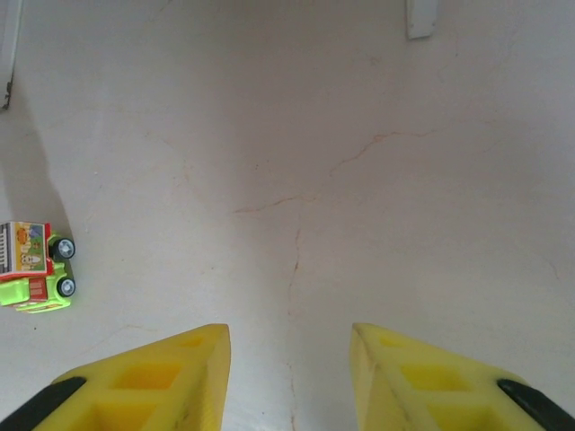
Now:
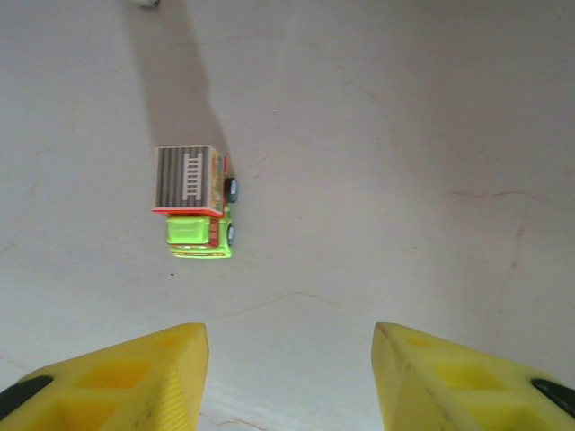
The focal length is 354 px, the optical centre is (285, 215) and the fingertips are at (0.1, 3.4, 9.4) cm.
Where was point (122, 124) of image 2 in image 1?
out of view
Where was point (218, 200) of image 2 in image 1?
[37, 262]
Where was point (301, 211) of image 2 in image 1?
[122, 254]
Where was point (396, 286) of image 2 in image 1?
[201, 306]
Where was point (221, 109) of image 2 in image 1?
[58, 181]
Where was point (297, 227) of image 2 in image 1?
[121, 268]
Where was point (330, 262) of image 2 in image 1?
[148, 294]
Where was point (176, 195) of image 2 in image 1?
out of view
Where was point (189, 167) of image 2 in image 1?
out of view
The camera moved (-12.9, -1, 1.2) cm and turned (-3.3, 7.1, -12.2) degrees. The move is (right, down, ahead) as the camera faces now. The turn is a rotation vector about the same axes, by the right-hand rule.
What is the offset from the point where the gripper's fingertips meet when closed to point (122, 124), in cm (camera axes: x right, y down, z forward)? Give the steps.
Match in image 1: out of view, so can't triangulate
Depth ≈ 19.8 cm
Right of the camera = (x - centre x) · depth / focal length = (122 - 285) · 19.8 / 354 = -9.1 cm
Down from the camera = (y - centre y) · depth / focal length = (124 - 215) · 19.8 / 354 = -5.1 cm
Offset = (right, down, depth) - fingertips = (-9.1, -5.1, 19.8) - (0.1, 3.4, 9.4) = (-9.2, -8.5, 10.4) cm
Is that point where the fingertips would close? no
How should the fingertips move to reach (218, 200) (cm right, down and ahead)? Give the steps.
Match in image 1: (37, 262)
Lens distortion: small
With the camera's turn undone = (37, 262) rotated by (3.3, -7.1, 12.2) degrees = (-37, 182)
Shift in x = -37 - 218 = -255 px
Pixels from centre = -37 - 285 = -322 px
Depth = (focal length · move right - pixels from centre · move ahead) / shift = (354 · (-12.9) - (-322) · 1.2) / (-255) = (-4566.6 - (-386.4)) / (-255) = -4180.2 / (-255) = 16.4 cm
Right of the camera = (x - centre x) · depth / focal length = (218 - 285) · 16.4 / 354 = -3.1 cm
Down from the camera = (y - centre y) · depth / focal length = (200 - 215) · 16.4 / 354 = -0.7 cm
Offset = (right, down, depth) - fingertips = (-3.1, -0.7, 16.4) - (0.1, 3.4, 9.4) = (-3.2, -4.1, 7.0) cm
Is that point where the fingertips would close? no
